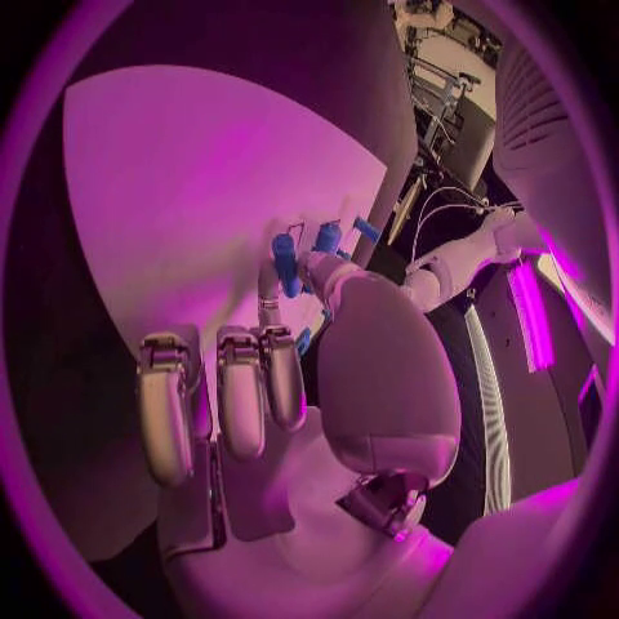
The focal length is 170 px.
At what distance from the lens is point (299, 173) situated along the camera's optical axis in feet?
0.374

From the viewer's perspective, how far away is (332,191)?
16.3 centimetres

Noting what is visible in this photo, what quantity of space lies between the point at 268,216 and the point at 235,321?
75mm

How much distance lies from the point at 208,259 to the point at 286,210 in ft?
0.218

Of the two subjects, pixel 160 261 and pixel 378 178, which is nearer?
pixel 160 261

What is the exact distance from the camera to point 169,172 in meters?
0.049

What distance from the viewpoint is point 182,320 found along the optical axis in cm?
9.2

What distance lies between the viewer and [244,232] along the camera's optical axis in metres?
0.103

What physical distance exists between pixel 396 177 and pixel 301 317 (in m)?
0.385

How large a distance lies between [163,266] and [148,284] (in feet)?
0.033

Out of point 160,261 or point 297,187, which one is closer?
point 160,261

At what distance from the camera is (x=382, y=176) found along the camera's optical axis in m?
0.269

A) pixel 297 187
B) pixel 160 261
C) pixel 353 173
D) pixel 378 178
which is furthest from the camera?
pixel 378 178

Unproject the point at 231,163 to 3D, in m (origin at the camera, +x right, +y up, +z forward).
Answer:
(-0.037, 0.058, 0.071)

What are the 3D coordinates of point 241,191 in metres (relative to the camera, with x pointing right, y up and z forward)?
(-0.035, 0.052, 0.085)

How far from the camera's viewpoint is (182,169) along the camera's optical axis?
0.053 metres

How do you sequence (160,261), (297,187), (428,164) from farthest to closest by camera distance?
(428,164) > (297,187) > (160,261)

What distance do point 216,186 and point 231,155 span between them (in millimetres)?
15

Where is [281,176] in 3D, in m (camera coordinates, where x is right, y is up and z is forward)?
(-0.016, 0.070, 0.102)

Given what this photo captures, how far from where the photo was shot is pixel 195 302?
95 millimetres

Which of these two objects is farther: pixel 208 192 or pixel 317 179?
pixel 317 179

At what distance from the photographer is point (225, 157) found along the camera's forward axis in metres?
0.066

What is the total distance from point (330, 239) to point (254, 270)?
0.069 m
